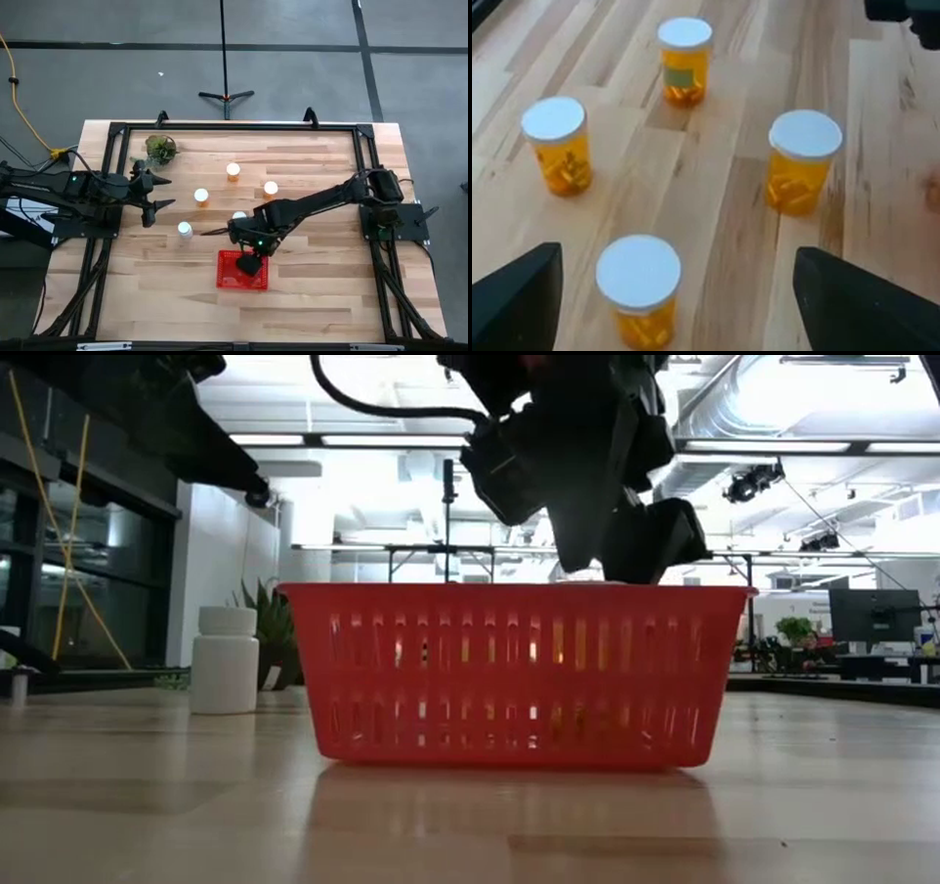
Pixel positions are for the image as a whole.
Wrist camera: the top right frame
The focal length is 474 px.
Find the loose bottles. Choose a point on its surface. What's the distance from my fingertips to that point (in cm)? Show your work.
Where the fingertips would meet: at (687, 271), depth ≈ 11.0 cm
Loose bottles: at (556, 141), depth ≈ 32.1 cm
Ahead = object depth − fingertip depth = 32.1 − 11.0 = 21.1 cm
Right of the fingertips ≈ -6.9 cm
Down from the fingertips ≈ -5.1 cm
Straight-line distance = √(ahead² + right² + down²) = √(21.1² + (-6.9)² + (-5.1)²) = 22.8 cm
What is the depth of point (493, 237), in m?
0.348
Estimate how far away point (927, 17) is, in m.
0.245
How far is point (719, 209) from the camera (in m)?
0.353
